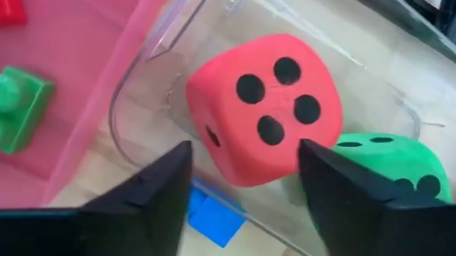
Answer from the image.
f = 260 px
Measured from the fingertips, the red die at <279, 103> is 4 centimetres away.
